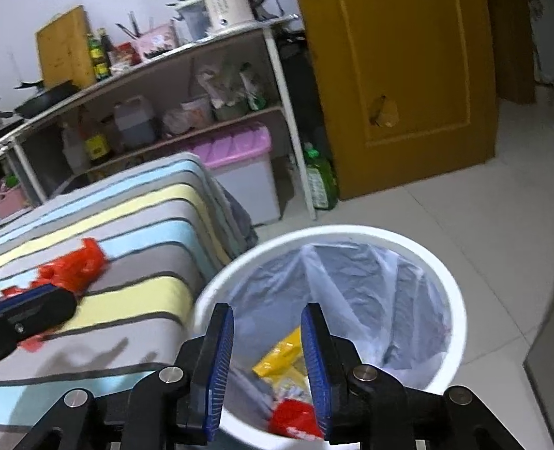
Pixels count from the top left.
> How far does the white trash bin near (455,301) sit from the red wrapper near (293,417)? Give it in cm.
About 21.3 centimetres.
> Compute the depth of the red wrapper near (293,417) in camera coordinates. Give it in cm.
About 30.5 centimetres.
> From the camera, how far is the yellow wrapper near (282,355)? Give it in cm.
About 33.8 centimetres.
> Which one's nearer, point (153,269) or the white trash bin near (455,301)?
The white trash bin near (455,301).
